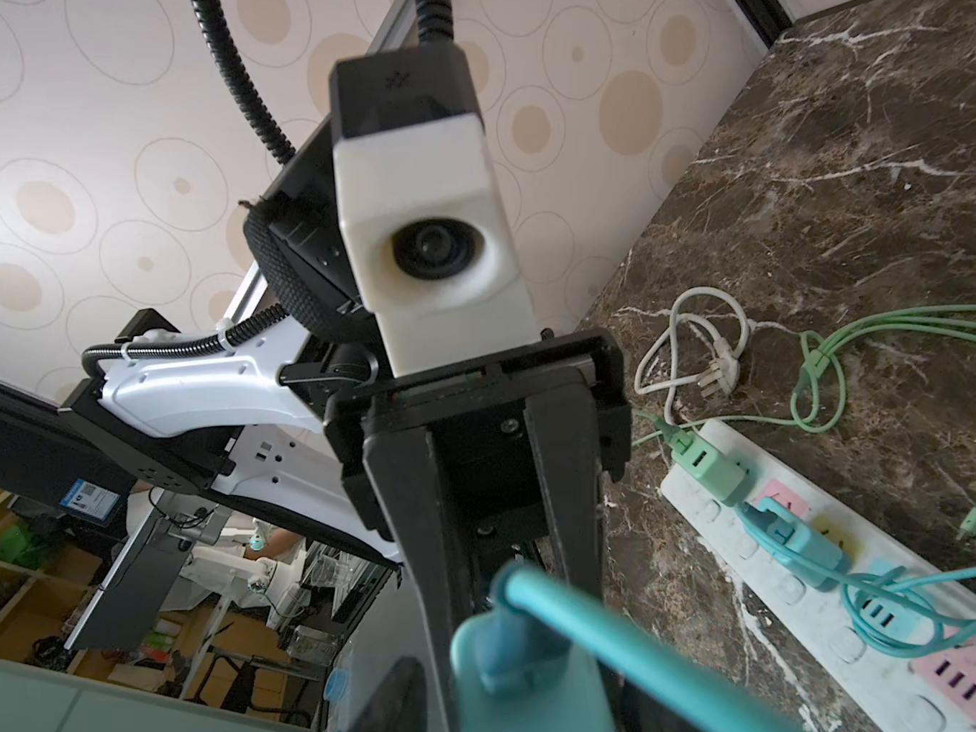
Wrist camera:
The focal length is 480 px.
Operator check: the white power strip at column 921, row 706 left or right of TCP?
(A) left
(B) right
B
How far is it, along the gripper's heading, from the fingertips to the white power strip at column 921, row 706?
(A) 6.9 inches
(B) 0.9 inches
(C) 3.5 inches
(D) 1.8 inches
C
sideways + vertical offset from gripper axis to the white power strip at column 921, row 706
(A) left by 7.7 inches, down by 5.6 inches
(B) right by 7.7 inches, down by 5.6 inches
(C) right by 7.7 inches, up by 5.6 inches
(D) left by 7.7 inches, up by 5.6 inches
B
